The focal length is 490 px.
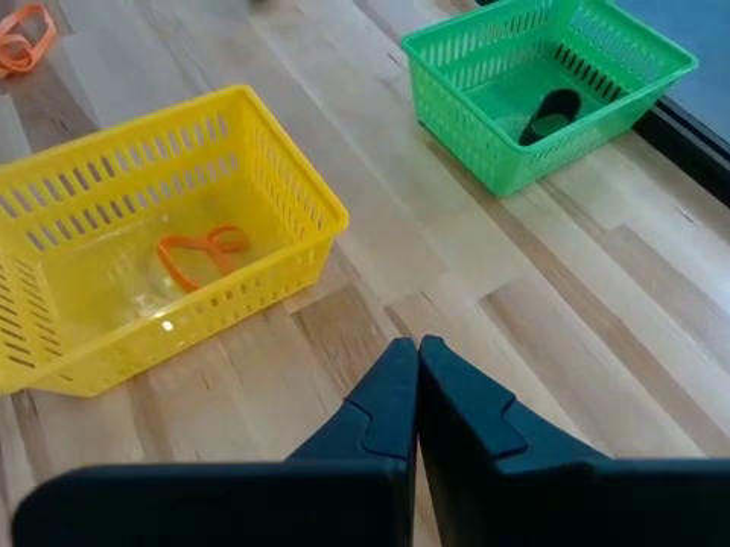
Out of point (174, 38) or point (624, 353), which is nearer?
point (624, 353)

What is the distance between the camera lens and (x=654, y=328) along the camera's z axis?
10.38 inches

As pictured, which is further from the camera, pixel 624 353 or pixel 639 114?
pixel 639 114

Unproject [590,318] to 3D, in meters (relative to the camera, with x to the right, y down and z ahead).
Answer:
(0.123, 0.024, 0.266)

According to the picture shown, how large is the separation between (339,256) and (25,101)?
24.7cm

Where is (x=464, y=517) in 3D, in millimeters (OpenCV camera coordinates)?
(14, 34, 69)

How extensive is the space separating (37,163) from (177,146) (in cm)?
6.5

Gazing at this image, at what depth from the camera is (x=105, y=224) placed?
27.3cm

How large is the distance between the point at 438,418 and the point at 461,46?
0.30m

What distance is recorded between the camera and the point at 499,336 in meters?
0.26

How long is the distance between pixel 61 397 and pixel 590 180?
1.064 ft

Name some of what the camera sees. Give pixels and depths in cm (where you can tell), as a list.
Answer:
- black band (551, 110)
- yellow basket (139, 228): 28.0 cm

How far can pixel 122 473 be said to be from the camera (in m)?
0.03

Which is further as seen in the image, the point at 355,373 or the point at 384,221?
the point at 384,221

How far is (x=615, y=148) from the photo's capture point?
334 millimetres

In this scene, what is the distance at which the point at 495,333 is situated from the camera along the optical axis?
0.850 ft

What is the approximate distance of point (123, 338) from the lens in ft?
0.63

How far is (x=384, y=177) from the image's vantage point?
31.3 cm
